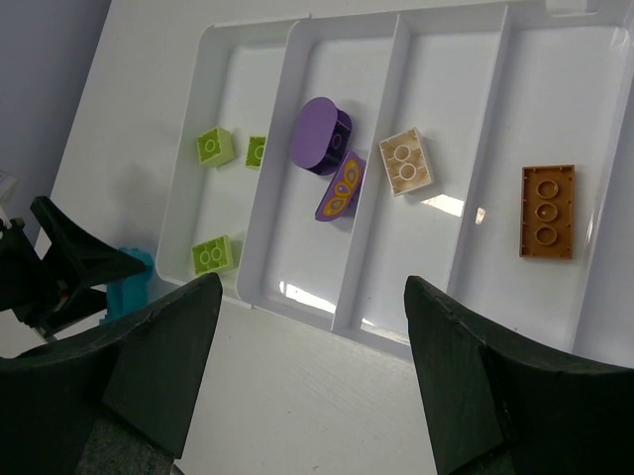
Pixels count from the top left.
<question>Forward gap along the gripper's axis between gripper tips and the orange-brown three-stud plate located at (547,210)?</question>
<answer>103 millimeters.</answer>
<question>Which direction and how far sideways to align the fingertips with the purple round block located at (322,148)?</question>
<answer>Right: 2 millimeters.</answer>
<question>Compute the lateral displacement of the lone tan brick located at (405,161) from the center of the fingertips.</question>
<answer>Right: 67 millimeters.</answer>
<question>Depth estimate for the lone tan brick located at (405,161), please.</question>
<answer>305 millimeters.</answer>
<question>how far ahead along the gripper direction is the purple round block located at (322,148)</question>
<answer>186 millimeters.</answer>
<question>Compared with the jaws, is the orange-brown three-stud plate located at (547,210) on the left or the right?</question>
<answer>Right.</answer>
